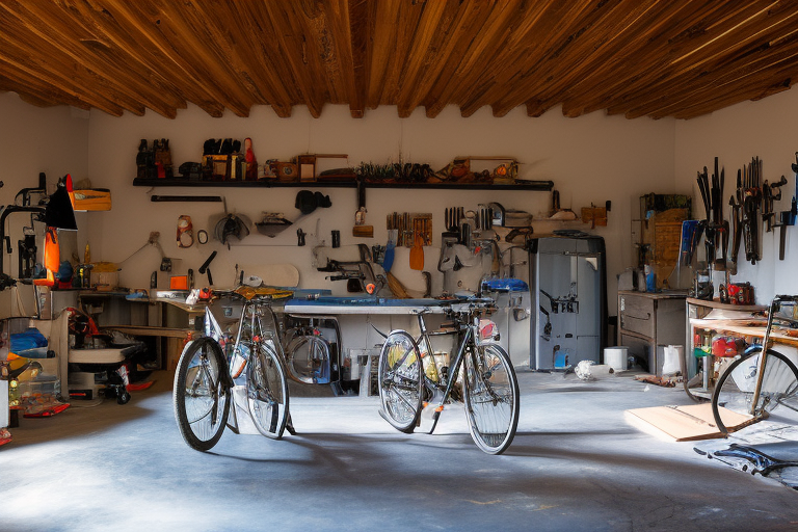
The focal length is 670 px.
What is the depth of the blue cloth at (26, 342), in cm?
543.0
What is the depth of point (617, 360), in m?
7.28
